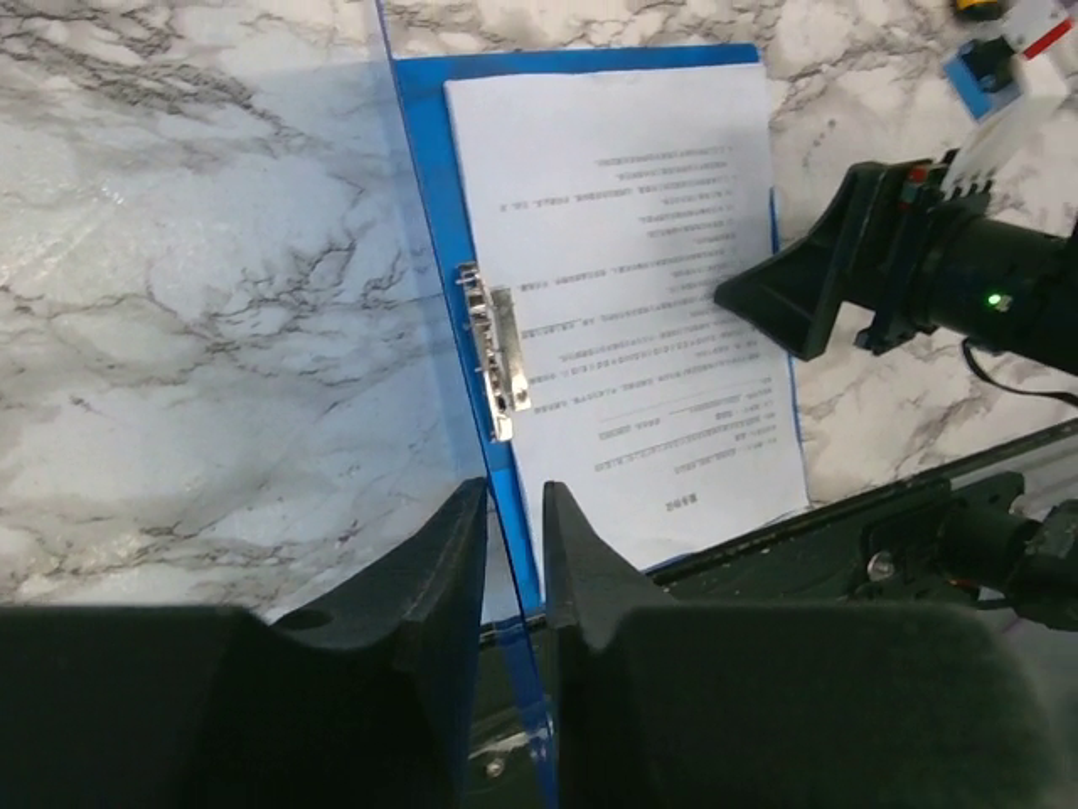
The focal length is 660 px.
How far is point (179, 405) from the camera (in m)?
0.308
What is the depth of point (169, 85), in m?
0.291
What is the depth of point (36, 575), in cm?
29.3
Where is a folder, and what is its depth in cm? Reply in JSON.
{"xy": [421, 76], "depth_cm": 33.6}
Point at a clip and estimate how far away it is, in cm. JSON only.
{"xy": [492, 319], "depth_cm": 36.3}
